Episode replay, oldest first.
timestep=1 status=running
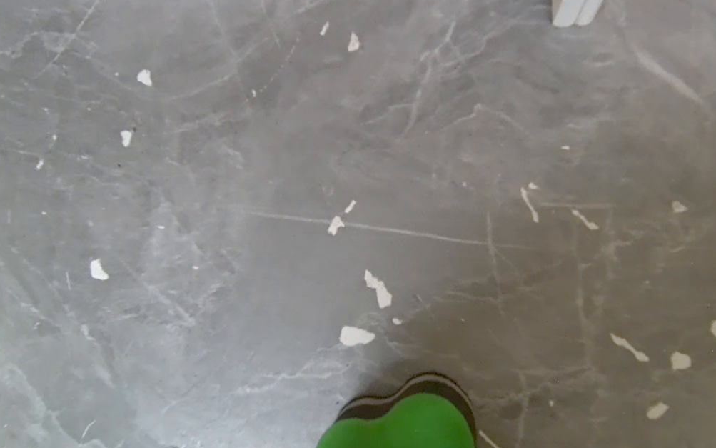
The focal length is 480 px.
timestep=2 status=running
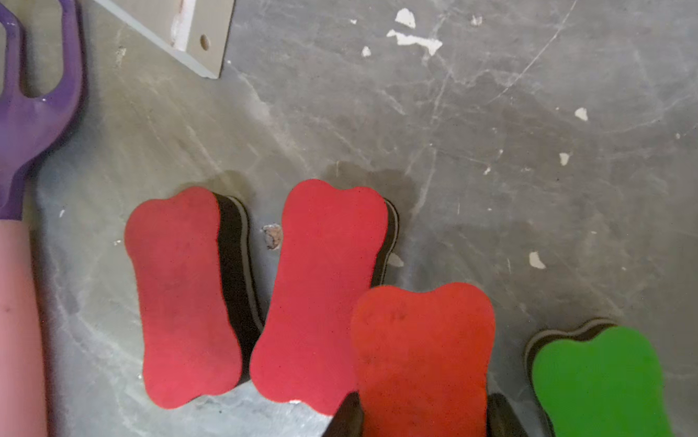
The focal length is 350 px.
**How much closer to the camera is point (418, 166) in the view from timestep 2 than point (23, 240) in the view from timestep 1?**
2.1 centimetres.

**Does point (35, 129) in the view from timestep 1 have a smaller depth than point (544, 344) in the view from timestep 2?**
No.

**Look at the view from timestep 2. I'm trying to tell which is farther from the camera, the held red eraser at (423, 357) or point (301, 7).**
Point (301, 7).

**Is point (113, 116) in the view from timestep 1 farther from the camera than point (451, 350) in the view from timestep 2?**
Yes.

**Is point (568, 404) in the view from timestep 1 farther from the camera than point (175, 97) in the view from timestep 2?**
No.

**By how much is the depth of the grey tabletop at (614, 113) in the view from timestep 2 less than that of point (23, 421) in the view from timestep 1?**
3.8 centimetres.

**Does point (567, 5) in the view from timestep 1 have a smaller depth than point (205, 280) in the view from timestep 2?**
Yes.

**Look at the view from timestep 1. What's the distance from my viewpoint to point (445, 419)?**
11.0 centimetres.

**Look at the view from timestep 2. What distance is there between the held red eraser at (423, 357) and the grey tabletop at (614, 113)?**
11.2 centimetres.

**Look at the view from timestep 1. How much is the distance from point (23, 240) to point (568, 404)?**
16.7 centimetres.

